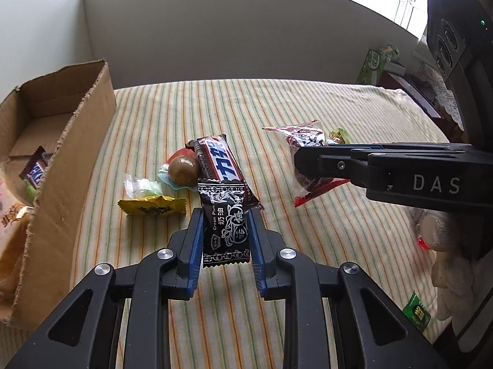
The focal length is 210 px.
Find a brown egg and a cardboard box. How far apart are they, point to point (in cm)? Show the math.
Brown egg: pixel (183, 169), depth ≈ 15.9 cm
Cardboard box: pixel (62, 111), depth ≈ 21.3 cm
Difference in the image plane ≈ 20.0 cm
Depth difference = 21.3 - 15.9 = 5.4 cm
Total distance = sqrt(difference in the image plane^2 + depth difference^2) = sqrt(20.0^2 + 5.4^2) = 20.7 cm
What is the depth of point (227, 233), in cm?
10.9
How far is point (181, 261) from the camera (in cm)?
7.2
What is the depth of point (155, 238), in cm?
13.6
